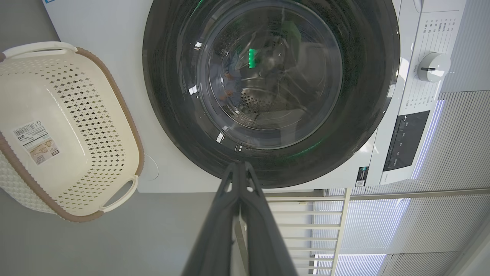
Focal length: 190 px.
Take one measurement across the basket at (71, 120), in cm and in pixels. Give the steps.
True span ≈ 28.6 cm
Edge pixels: (71, 45), (71, 220)
Apparent span = 220 - 45 = 175 px
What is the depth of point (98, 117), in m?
0.420
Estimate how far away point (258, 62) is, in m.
0.396
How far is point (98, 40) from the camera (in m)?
0.368
